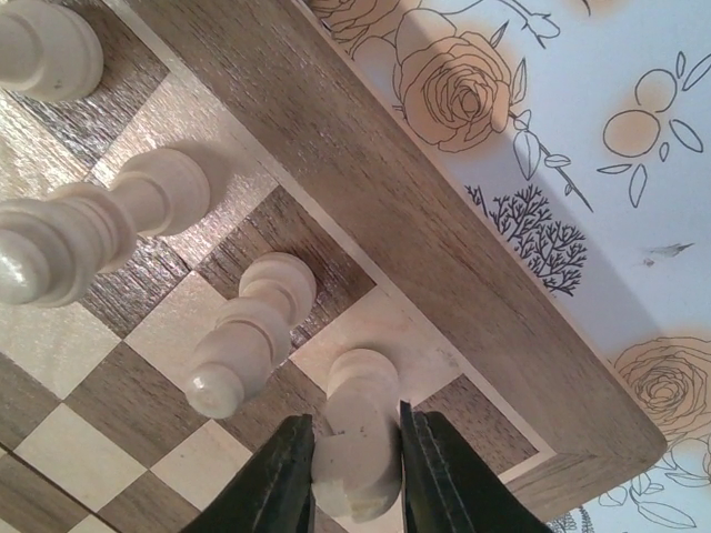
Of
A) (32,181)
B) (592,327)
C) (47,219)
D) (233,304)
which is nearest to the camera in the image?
(47,219)

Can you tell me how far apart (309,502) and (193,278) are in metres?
0.056

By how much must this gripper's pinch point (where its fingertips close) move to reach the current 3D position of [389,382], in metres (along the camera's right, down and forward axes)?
(0.005, -0.009, 0.012)

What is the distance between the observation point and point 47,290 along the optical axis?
0.062 meters

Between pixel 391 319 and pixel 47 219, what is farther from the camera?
pixel 391 319

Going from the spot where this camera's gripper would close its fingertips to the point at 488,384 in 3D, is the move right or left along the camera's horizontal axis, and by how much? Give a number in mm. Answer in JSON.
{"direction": "right", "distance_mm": 30}

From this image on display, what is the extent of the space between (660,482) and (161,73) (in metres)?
0.182

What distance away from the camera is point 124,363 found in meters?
0.123

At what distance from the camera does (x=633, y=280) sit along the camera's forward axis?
12.6 centimetres

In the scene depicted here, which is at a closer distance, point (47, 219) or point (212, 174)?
point (47, 219)

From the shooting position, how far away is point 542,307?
0.106 m

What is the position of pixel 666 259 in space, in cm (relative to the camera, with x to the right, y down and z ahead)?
(8.1, -0.2, 12.3)

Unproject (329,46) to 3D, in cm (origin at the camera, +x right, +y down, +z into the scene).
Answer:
(-0.5, -4.2, 9.2)

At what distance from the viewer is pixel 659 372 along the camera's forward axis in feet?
0.445

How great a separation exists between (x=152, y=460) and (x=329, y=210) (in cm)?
9.1

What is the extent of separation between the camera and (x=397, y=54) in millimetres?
112

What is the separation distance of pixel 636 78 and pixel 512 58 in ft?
0.093

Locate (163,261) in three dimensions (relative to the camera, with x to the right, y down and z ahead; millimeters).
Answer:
(-45, -1, 111)

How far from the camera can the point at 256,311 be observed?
0.085 meters

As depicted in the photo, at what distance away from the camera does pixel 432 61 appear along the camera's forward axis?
0.367ft

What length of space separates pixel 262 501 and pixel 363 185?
2.46 inches

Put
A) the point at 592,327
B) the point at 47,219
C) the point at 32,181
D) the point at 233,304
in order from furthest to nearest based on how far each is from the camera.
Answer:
the point at 592,327 → the point at 32,181 → the point at 233,304 → the point at 47,219

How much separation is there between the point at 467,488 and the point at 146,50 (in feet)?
0.317

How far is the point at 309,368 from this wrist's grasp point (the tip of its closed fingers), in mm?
28

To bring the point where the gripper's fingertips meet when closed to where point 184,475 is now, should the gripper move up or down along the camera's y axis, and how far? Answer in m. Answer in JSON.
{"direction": "down", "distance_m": 0.025}

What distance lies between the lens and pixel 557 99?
0.367ft
